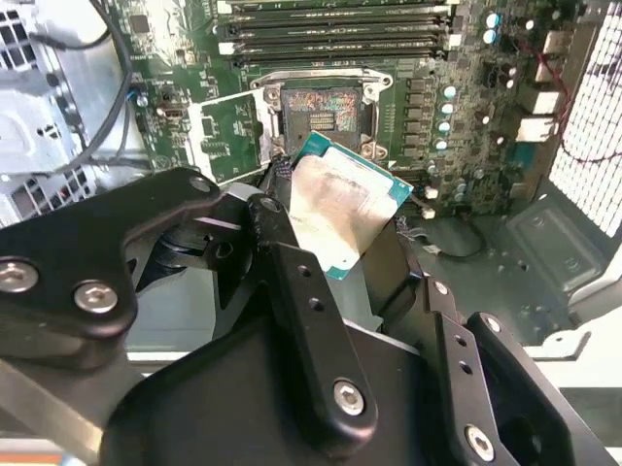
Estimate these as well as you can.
the surface at (x=162, y=299) observed depth	10.8 in
camera depth of the surface at (x=406, y=298)	4.7 in
the surface at (x=328, y=76) ↔ the surface at (x=129, y=310) distance	9.8 in
